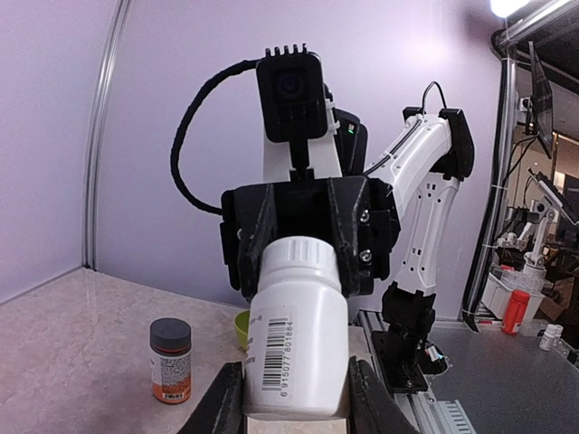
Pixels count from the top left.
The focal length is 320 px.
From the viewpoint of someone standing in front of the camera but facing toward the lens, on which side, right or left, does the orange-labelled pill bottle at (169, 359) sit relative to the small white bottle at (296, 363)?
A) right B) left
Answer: A
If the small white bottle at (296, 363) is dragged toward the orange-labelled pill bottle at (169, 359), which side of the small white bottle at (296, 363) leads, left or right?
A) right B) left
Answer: B
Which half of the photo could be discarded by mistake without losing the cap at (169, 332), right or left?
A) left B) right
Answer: B
